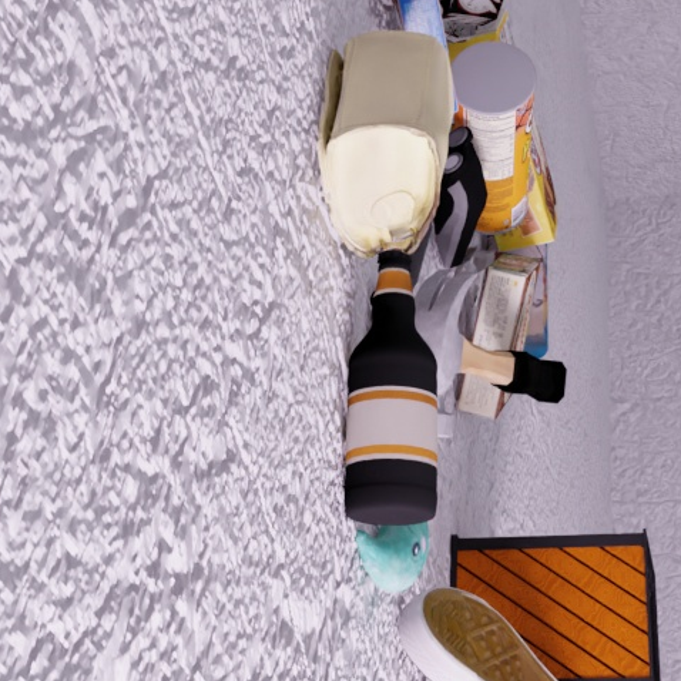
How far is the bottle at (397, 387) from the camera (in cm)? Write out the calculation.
Edges: (395, 249), (388, 525)
True size across the line of sight ≈ 18.2 cm
Apparent size = √((395 − 388)² + (525 − 249)²) = 276 px
Focal length ≈ 1310 px
Distance from the camera = focal length × true size / apparent size = 1310 × 18.2 / 276 = 86.4 cm
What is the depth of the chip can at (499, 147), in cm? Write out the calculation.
Edges: (485, 42), (514, 226)
True size across the line of sight ≈ 17.1 cm
Apparent size = √((514 − 485)² + (226 − 42)²) = 186 px
Distance from the camera = focal length × true size / apparent size = 1310 × 17.1 / 186 = 120.4 cm
